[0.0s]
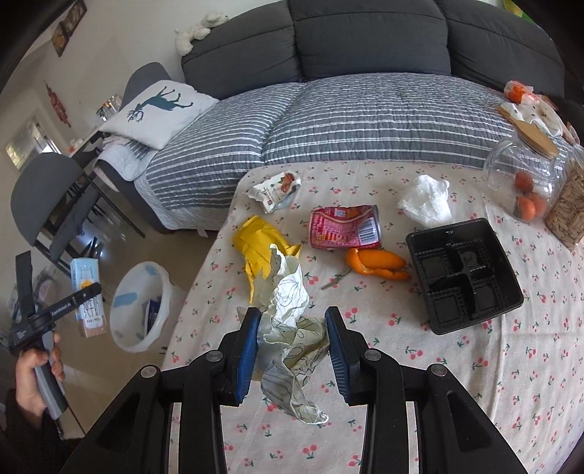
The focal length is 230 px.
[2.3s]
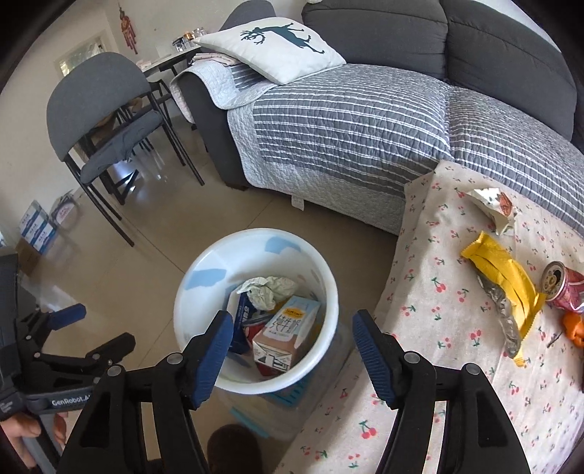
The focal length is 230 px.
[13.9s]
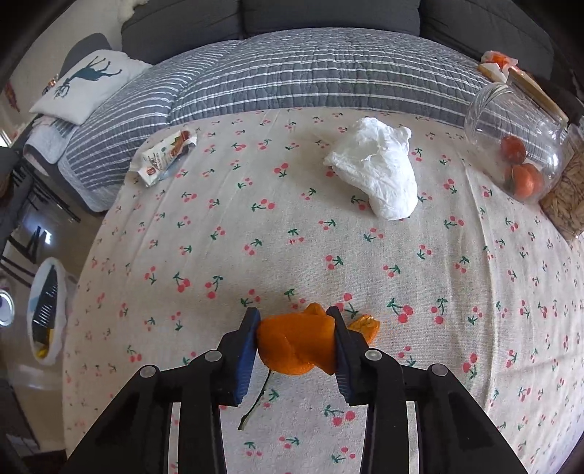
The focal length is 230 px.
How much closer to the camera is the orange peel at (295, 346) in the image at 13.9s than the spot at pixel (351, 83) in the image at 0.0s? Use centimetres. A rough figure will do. 42 cm
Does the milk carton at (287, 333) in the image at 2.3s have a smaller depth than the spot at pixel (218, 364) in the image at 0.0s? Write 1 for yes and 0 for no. 0
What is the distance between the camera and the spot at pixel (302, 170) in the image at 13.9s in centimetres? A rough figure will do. 19 cm
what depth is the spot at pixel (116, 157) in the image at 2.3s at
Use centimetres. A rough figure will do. 58 cm
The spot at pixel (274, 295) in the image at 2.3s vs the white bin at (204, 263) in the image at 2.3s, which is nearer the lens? the white bin at (204, 263) in the image at 2.3s
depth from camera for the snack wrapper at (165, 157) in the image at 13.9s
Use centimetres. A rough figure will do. 22 cm
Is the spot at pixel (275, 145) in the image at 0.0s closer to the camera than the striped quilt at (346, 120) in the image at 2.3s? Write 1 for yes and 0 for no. 0
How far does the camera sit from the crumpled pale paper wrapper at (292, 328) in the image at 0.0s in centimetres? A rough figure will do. 11 cm
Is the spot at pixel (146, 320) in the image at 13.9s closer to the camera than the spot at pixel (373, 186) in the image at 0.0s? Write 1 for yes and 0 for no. 1
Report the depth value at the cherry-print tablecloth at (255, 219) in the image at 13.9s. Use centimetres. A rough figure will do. 17 cm
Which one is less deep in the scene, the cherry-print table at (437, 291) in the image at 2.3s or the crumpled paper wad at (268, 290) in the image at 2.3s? the cherry-print table
